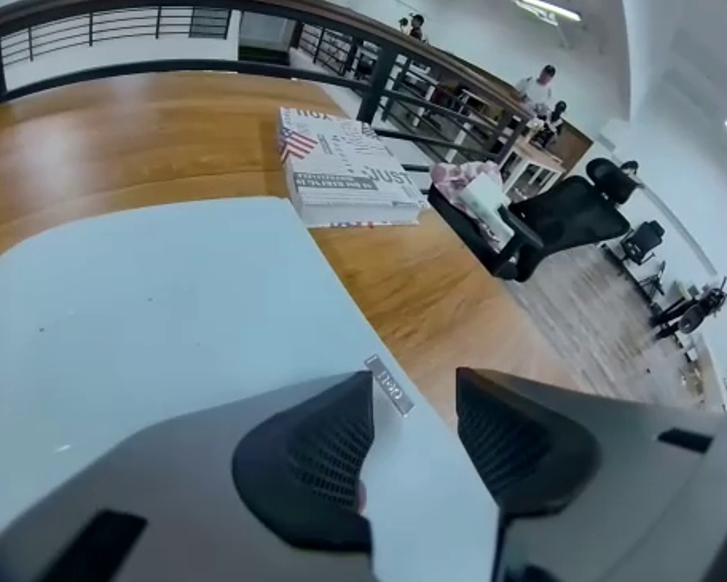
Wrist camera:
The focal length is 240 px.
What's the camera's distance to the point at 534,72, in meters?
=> I'd estimate 2.885 meters.
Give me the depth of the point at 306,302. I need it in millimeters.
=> About 148 millimeters from the camera.
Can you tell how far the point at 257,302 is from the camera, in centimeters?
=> The depth is 13.5 centimeters.
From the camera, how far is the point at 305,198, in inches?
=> Estimated at 9.2 inches.
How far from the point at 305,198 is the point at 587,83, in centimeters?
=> They're about 599.7 centimeters apart.
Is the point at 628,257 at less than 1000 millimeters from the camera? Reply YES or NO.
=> NO
